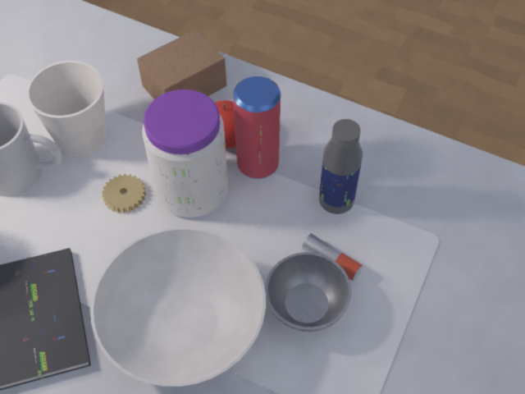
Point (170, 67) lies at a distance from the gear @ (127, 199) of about seven inches.
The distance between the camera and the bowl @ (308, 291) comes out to thirty-two inches.
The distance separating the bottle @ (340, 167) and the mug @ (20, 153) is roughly fifteen inches.
